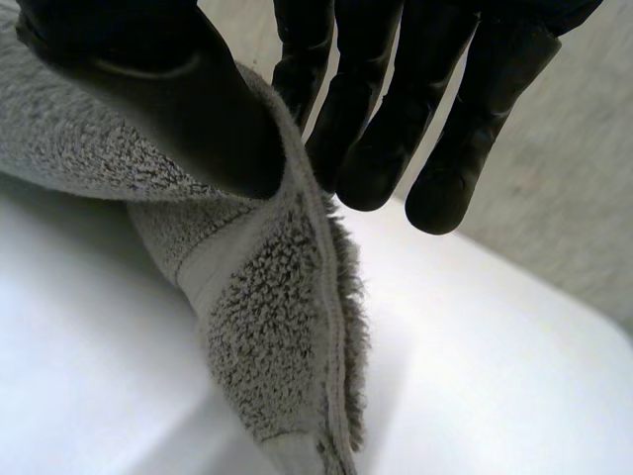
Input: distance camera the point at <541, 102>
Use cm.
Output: About 56.6 centimetres.
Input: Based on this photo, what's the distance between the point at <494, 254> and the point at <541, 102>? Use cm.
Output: About 24.1 centimetres.
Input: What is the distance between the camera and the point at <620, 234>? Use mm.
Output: About 567 millimetres.
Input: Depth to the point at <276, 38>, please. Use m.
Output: About 0.712 metres.
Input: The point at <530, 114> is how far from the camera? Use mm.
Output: About 576 millimetres.
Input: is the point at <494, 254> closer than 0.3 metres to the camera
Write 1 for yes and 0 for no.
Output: 0
